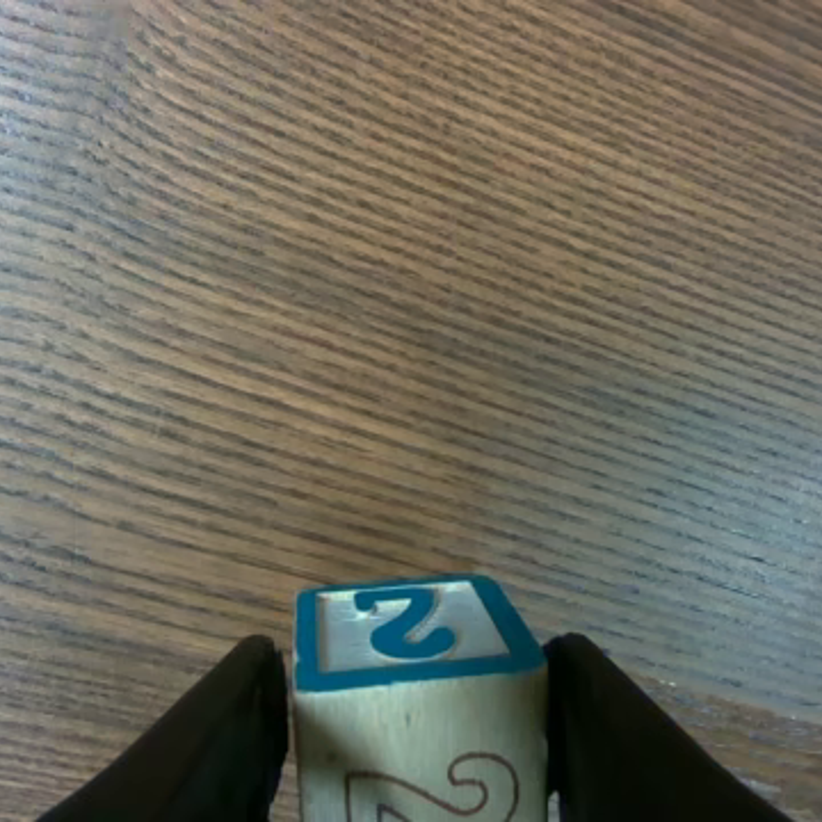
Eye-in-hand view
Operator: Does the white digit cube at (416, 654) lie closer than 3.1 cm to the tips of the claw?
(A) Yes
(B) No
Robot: A
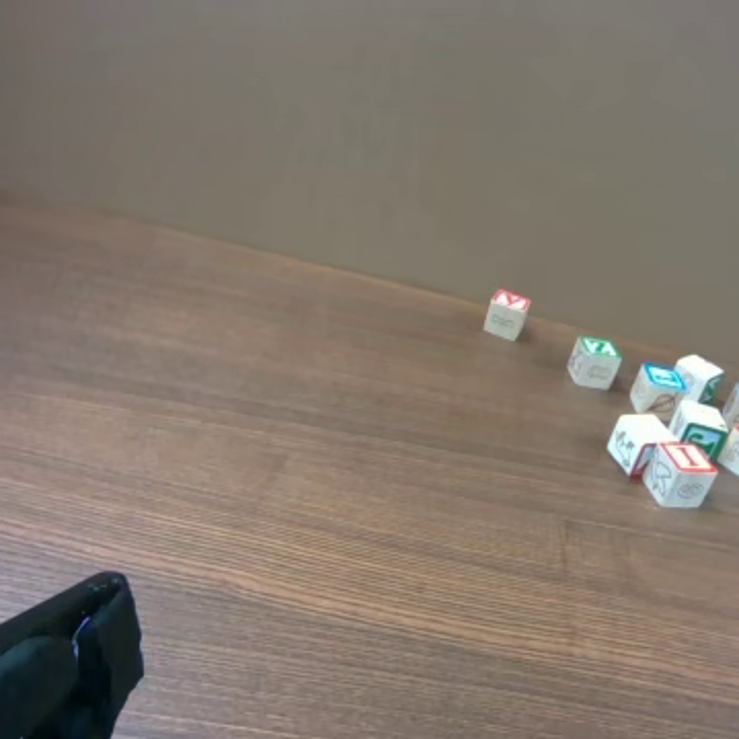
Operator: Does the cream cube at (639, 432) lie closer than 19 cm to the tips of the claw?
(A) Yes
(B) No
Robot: B
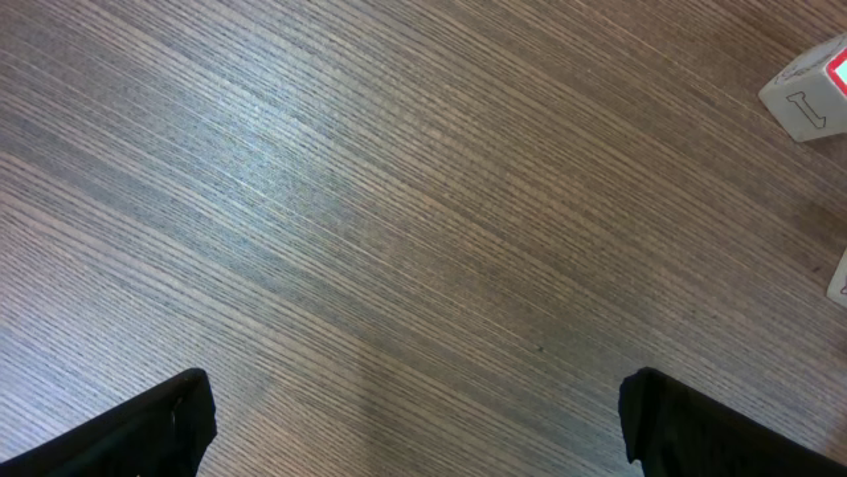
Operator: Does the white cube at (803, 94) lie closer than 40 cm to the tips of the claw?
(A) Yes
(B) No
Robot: A
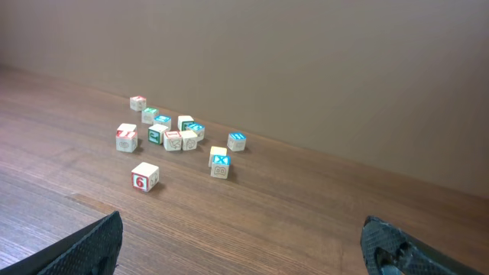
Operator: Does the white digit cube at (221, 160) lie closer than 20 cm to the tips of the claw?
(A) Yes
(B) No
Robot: B
